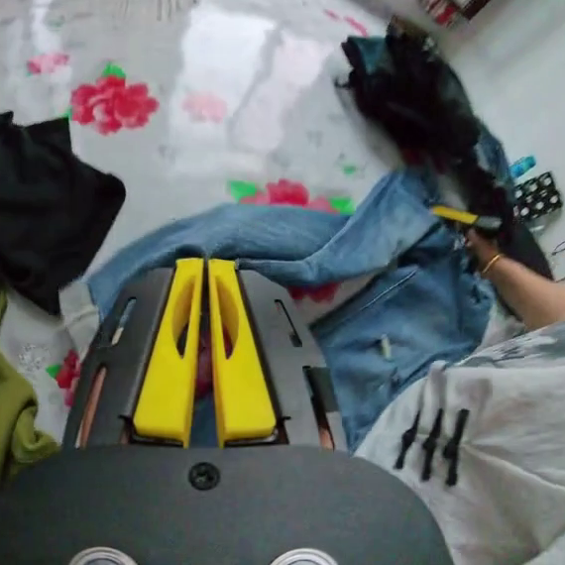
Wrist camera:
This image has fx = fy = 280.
### Tell me if point (259,174) is beyond 90 cm from the camera.
No

### Tell me if point (264,122) is beyond 20 cm from the camera.
Yes

### Tell me if point (317,165) is beyond 130 cm from the camera.
No

### Tell me if point (225,87) is beyond 28 cm from the camera.
Yes

